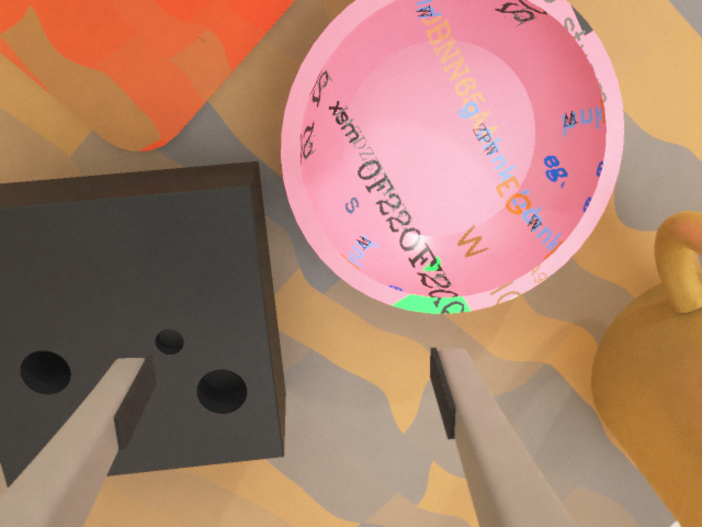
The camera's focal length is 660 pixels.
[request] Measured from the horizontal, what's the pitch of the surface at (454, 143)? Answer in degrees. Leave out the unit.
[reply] 0
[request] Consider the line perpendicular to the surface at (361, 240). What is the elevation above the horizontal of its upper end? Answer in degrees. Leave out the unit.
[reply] 39
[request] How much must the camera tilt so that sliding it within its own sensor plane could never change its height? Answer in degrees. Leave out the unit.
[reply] 19
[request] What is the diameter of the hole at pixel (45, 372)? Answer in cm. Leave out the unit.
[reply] 1.3
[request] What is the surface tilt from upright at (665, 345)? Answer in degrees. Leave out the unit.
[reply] 2
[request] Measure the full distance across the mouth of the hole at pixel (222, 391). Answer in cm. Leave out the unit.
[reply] 1.4
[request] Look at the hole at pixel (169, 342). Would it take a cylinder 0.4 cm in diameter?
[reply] yep
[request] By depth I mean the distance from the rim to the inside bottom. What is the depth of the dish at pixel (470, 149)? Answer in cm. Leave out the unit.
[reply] 2.0
